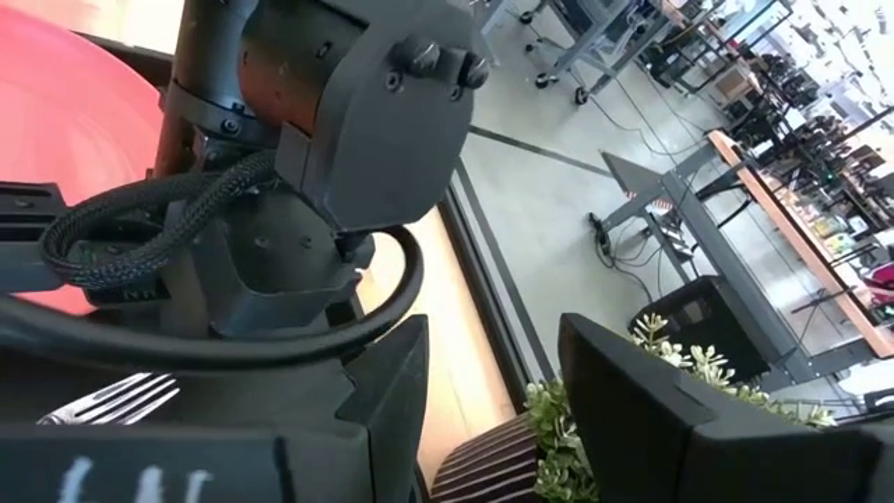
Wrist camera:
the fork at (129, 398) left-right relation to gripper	left
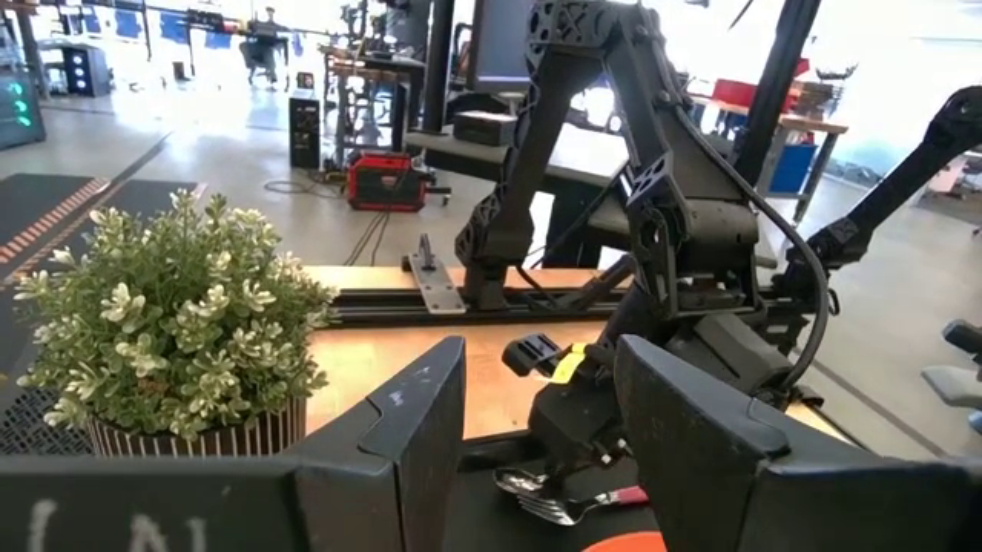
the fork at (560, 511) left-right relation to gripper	right
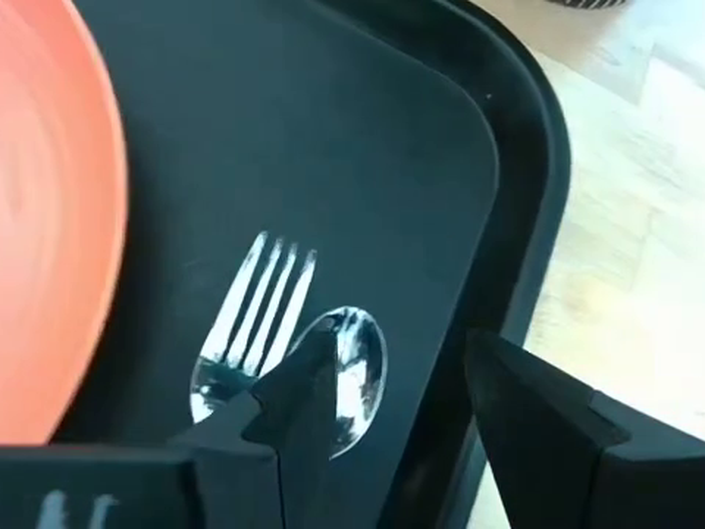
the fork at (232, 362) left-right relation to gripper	left
